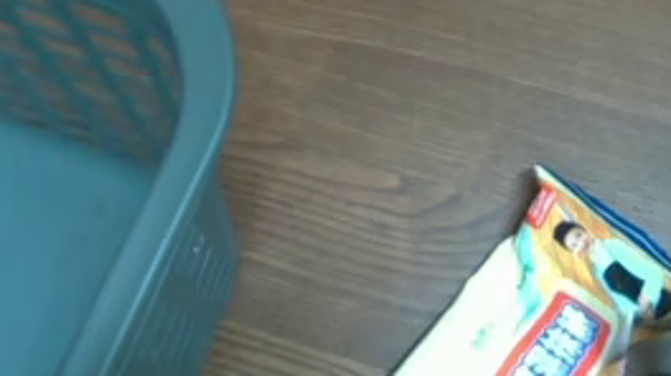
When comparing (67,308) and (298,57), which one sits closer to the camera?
(67,308)

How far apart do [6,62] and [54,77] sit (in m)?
0.029

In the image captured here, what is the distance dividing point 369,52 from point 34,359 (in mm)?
292

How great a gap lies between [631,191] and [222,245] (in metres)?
0.274

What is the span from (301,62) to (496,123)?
0.475 ft

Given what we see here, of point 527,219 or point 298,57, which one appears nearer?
point 527,219

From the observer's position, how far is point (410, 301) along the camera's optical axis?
534 mm

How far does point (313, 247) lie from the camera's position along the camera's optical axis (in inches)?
21.63

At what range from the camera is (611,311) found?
0.489 meters

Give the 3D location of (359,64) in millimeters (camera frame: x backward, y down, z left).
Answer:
(-583, -88, -18)

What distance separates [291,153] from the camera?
0.569 meters

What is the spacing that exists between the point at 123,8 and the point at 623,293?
33.5 centimetres

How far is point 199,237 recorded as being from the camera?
15.15 inches

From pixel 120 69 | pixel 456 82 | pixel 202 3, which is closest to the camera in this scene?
pixel 202 3

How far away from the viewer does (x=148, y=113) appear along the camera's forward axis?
433 millimetres

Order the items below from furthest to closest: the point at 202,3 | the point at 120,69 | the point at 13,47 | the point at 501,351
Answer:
1. the point at 501,351
2. the point at 13,47
3. the point at 120,69
4. the point at 202,3

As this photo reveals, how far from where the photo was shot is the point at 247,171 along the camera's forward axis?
0.568 m

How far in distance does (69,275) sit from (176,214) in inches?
11.58

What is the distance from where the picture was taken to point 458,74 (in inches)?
22.61

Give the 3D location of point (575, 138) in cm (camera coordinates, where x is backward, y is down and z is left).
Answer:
(-55.3, -3.4, -16.5)

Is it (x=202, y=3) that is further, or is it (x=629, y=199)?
(x=629, y=199)

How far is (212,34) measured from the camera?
285 mm

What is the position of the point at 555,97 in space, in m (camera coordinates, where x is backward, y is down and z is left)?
(-0.563, -0.063, -0.154)
